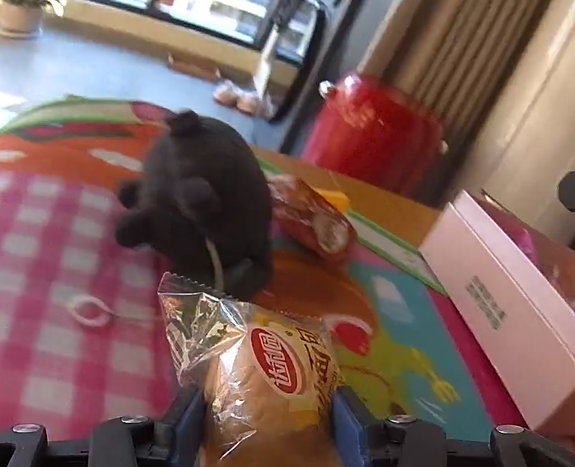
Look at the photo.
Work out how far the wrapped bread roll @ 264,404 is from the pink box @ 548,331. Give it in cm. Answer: Straight line: 21.8 cm.
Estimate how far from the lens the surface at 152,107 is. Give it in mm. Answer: Depth: 428 mm.
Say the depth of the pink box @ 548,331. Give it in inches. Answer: Approximately 10.5 in.
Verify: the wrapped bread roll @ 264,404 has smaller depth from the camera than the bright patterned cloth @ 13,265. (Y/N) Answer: Y
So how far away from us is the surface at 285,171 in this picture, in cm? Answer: The surface at 285,171 sits about 44.3 cm away.
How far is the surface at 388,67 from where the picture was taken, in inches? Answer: Around 44.4 in.
